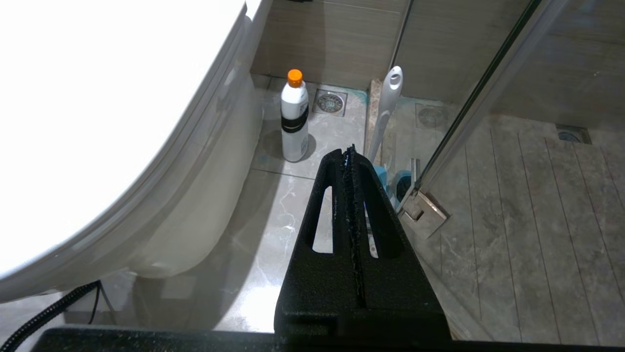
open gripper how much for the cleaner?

around 6.2 centimeters

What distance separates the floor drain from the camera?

around 96.2 centimeters

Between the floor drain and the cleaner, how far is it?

around 29.2 centimeters

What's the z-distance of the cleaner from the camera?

around 70.3 centimeters

